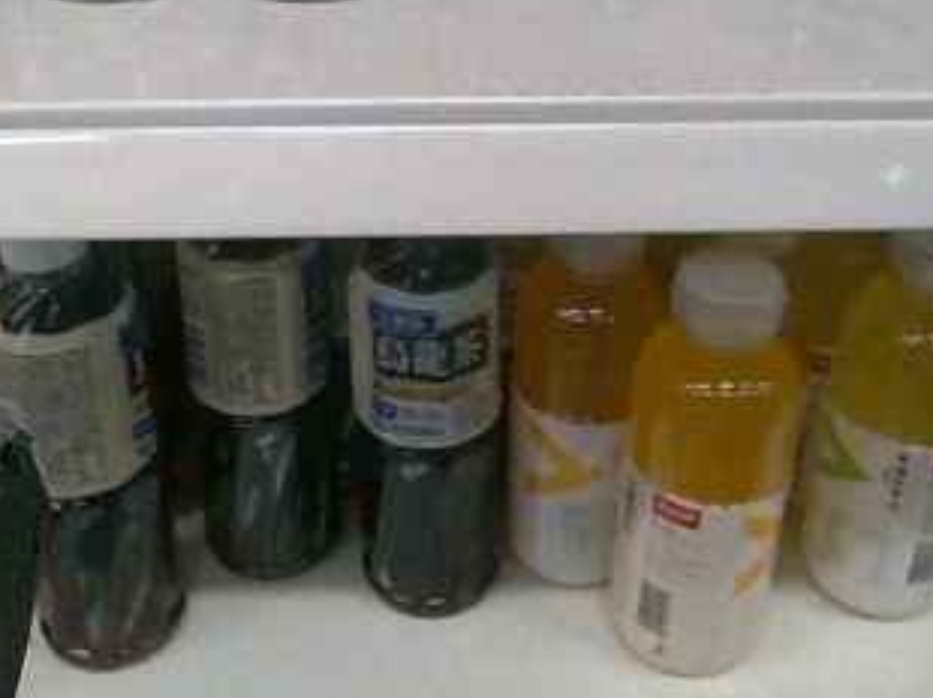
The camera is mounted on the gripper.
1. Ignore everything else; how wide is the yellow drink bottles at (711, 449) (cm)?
~6.3 cm
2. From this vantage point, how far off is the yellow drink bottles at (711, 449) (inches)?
~17.8 in
